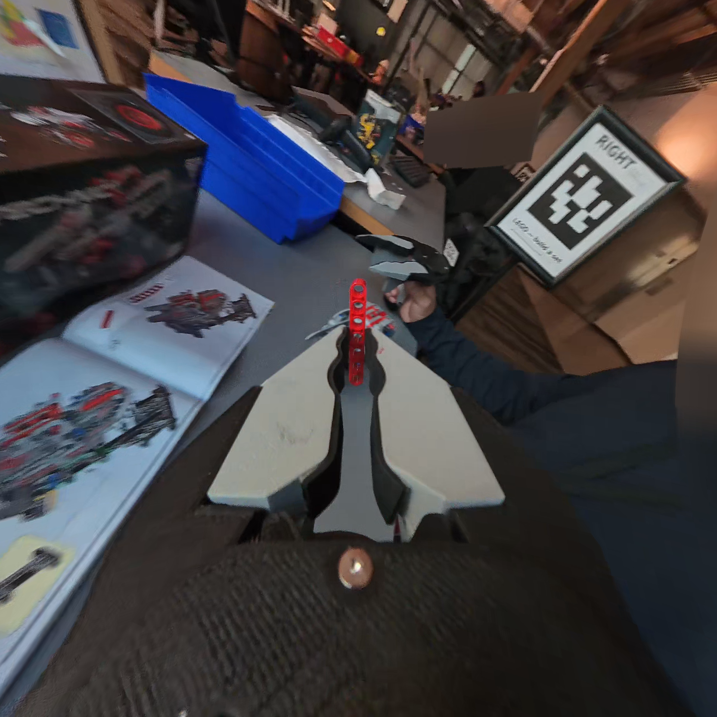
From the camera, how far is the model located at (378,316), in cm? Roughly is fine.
38cm, roughly.

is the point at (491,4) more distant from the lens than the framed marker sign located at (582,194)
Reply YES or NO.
YES

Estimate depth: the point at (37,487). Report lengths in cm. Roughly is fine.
Roughly 19cm from the viewpoint.

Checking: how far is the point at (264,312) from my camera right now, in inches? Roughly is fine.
Its depth is about 16in.

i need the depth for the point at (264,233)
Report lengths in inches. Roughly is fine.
Close to 21in.

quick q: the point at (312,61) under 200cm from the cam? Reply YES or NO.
NO

